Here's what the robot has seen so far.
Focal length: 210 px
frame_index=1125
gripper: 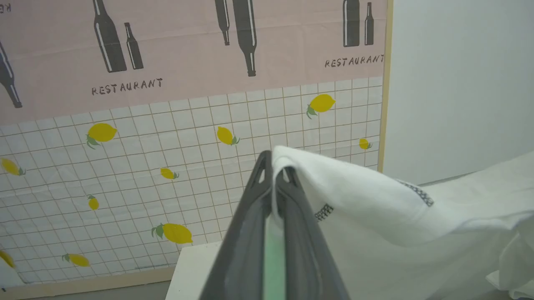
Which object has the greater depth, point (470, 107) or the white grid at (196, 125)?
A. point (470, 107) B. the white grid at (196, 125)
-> A.
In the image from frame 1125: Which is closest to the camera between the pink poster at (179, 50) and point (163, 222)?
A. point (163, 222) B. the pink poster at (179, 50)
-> B.
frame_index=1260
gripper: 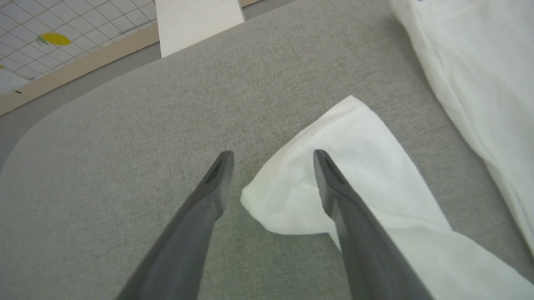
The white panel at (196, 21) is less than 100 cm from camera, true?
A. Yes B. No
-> A.
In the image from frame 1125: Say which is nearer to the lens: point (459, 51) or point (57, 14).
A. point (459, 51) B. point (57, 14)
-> B.
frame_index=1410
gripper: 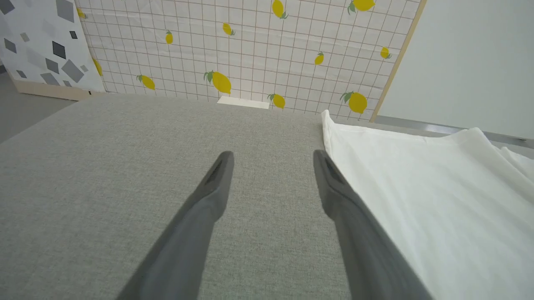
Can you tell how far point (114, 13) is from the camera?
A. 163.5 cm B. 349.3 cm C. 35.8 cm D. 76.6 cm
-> D.
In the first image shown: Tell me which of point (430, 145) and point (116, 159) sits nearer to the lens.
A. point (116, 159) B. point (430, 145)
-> A.
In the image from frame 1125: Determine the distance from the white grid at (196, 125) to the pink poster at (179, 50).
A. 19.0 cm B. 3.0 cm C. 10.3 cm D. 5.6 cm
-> A.
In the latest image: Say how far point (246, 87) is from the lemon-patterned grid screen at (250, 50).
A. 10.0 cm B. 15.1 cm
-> B.
